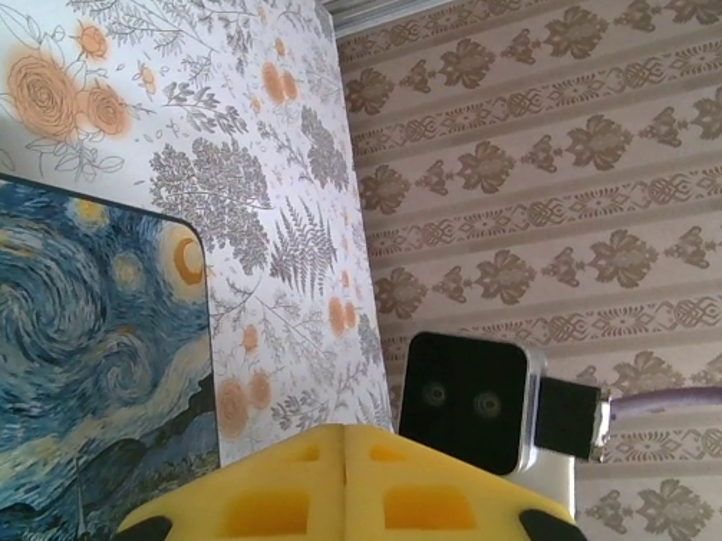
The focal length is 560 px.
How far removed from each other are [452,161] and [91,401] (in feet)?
2.039

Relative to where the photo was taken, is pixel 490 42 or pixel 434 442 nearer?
pixel 434 442

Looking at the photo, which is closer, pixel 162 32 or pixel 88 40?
pixel 88 40

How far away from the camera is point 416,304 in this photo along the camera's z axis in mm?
737

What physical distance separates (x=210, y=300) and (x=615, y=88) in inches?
21.89

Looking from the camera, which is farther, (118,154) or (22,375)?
(118,154)

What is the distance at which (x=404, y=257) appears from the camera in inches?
29.33

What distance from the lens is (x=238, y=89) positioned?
0.453m

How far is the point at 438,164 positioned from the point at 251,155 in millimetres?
340

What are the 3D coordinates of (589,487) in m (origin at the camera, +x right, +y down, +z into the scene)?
(0.263, 0.250, 0.666)

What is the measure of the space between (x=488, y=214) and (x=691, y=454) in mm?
347

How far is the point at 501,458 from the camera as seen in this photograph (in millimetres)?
174

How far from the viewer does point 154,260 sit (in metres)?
0.207

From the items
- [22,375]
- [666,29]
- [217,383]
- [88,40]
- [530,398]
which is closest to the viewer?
[22,375]

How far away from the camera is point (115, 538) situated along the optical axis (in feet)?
0.198

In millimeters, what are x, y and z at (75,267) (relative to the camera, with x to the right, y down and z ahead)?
(-90, -1, 171)

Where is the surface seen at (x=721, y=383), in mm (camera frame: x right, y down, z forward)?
(391, 123, 628)

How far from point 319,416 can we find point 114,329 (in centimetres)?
33.9

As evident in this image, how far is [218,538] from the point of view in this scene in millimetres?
62

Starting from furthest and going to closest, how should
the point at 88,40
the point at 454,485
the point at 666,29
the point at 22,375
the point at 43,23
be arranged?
the point at 666,29 > the point at 88,40 > the point at 43,23 > the point at 22,375 > the point at 454,485

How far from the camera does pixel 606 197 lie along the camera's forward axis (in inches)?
26.36

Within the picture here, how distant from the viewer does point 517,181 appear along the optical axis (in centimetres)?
70.3

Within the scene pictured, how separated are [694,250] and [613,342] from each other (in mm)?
135
